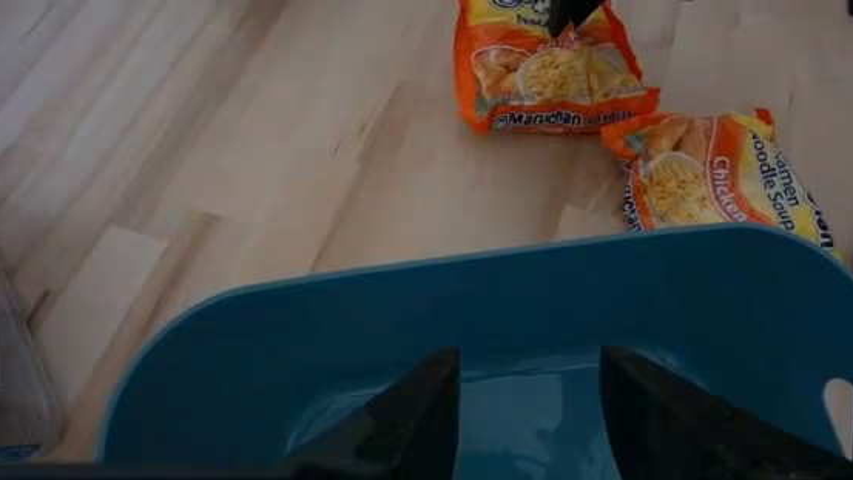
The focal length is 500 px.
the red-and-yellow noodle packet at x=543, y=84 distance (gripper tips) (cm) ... 26.6
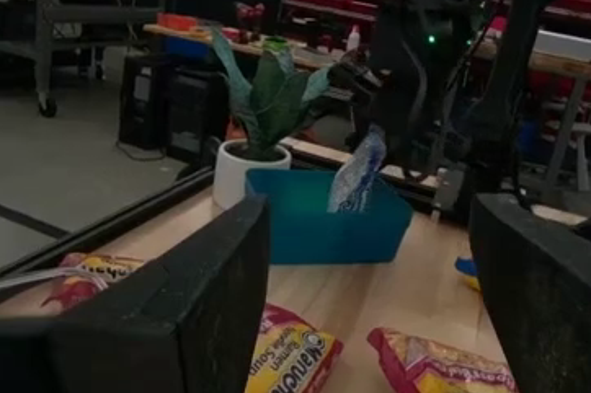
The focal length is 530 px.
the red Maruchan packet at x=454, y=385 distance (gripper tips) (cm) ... 32.6
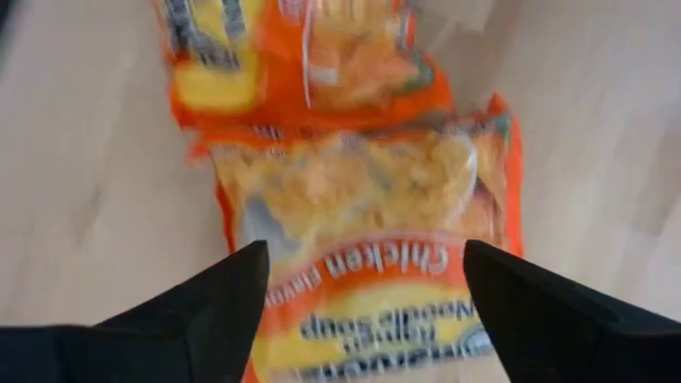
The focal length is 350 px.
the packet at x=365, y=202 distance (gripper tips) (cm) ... 1.9
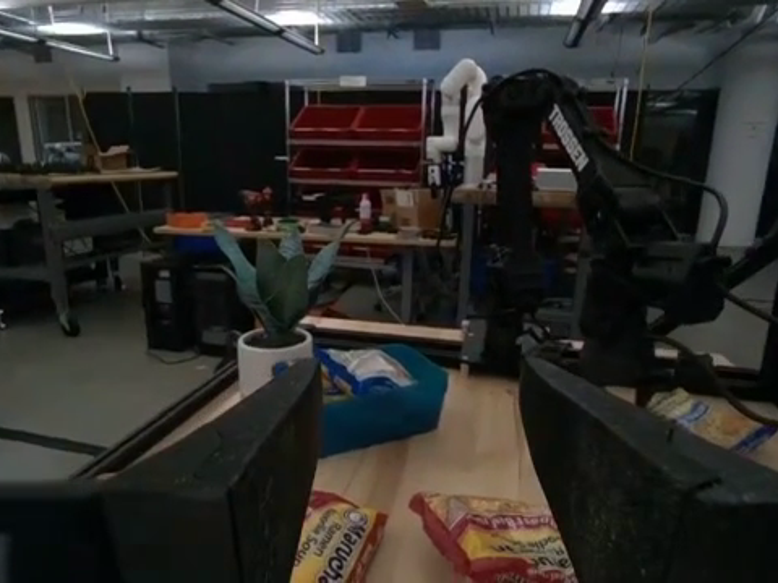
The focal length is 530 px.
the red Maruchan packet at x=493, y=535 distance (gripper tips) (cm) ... 32.0
